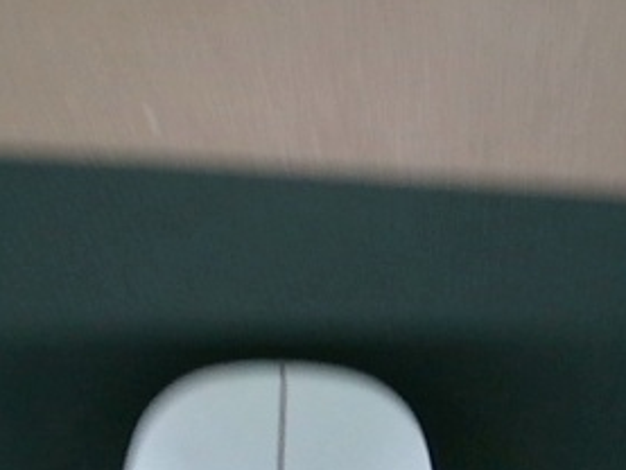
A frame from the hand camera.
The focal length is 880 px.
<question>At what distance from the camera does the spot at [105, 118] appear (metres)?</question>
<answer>It's about 0.166 m away.</answer>
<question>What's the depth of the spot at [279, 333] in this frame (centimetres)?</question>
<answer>Roughly 16.4 cm.</answer>
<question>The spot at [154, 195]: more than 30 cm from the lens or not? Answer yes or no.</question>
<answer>no</answer>
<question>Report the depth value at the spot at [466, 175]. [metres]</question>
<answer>0.166 m, roughly.</answer>
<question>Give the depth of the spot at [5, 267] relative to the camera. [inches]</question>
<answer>Somewhere near 6.5 in.</answer>
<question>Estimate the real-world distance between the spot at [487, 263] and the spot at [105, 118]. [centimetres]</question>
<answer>It's about 7.6 cm.</answer>
